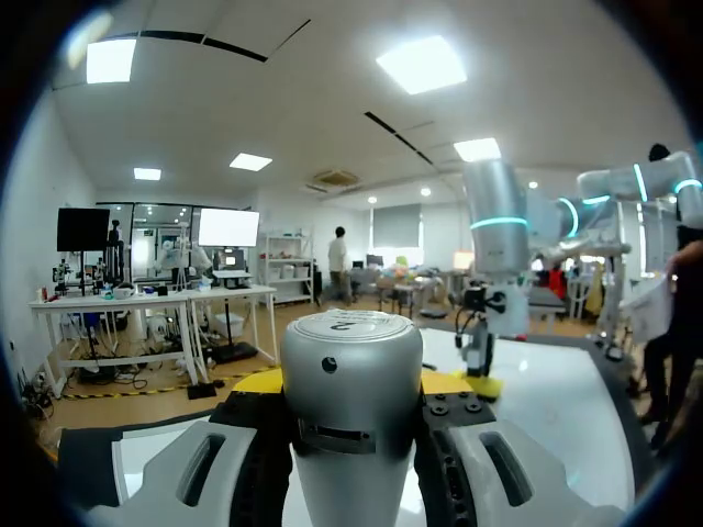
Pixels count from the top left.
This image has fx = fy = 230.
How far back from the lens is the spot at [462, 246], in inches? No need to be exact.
193 inches

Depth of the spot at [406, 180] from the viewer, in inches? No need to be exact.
165 inches

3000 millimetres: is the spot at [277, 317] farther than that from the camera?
yes

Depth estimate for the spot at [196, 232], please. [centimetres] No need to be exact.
468 centimetres

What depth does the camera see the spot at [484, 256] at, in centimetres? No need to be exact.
31 centimetres

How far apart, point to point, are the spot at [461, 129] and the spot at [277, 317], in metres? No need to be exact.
3.98 metres

